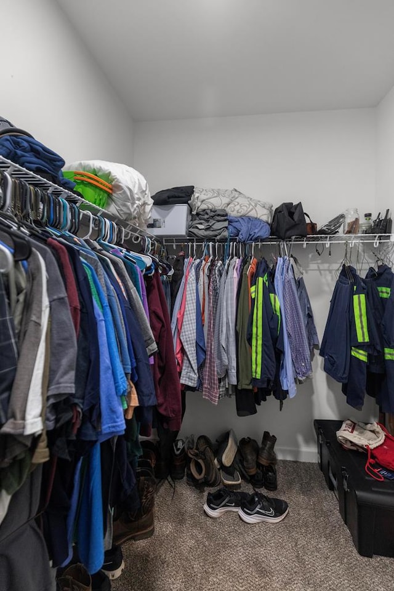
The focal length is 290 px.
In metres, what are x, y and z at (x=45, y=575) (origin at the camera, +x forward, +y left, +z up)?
(0.82, 0.43, -0.79)

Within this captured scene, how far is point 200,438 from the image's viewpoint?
2346mm

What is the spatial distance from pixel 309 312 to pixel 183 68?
1846 mm

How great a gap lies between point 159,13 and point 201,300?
159 centimetres

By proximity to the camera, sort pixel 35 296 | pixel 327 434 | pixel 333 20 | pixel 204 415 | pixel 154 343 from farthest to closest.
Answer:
1. pixel 204 415
2. pixel 327 434
3. pixel 333 20
4. pixel 154 343
5. pixel 35 296

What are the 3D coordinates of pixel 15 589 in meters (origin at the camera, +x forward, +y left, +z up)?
(0.76, 0.48, -0.77)

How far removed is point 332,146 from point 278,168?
1.46ft

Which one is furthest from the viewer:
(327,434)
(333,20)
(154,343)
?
(327,434)

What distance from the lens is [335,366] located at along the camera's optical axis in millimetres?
1924

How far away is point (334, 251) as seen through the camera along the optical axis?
235 cm

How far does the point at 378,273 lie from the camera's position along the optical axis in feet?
6.68

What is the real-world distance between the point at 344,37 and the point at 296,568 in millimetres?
2857

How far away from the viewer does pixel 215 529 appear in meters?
1.71

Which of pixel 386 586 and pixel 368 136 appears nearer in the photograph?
pixel 386 586

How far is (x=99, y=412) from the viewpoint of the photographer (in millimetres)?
814

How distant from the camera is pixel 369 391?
2033 mm

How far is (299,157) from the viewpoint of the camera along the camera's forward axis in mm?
2385

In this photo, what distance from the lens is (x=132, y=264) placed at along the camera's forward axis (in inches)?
48.4

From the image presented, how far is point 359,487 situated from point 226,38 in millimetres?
2592

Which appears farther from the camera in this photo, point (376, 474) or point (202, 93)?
point (202, 93)

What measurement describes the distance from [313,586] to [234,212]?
2131 millimetres

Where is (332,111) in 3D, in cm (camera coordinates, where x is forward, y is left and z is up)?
(234, -109, 148)
